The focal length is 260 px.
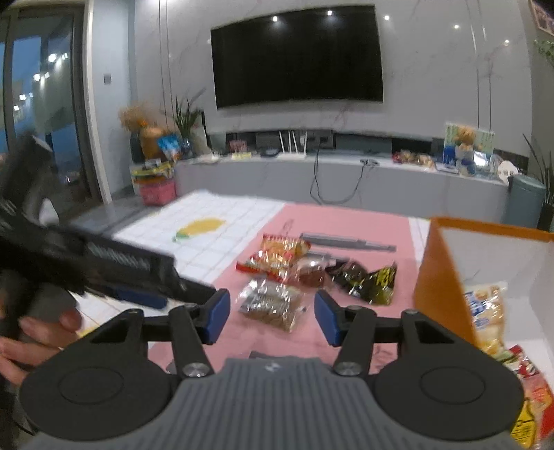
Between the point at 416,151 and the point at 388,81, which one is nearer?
the point at 388,81

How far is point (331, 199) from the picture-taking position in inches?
62.28

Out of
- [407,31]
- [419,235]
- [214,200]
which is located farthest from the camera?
[407,31]

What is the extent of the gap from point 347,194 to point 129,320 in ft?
5.113

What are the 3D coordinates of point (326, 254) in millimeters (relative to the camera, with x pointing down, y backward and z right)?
(31, -407, 83)

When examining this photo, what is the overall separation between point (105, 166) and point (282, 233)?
98.67 inches

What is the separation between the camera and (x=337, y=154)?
166.2 cm

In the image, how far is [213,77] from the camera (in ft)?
5.451

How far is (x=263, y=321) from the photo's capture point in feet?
0.935

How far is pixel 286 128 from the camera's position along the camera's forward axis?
5.766ft

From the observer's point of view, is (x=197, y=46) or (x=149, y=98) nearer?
(x=197, y=46)

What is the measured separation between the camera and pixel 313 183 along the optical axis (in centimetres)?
158.5

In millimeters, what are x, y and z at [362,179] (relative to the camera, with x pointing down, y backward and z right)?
(-326, -1451, 521)

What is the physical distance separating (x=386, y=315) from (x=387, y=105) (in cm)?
157.2

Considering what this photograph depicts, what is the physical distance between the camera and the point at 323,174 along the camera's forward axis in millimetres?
1533

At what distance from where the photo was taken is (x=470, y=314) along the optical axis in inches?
4.90

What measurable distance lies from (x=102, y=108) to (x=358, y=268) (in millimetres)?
2752
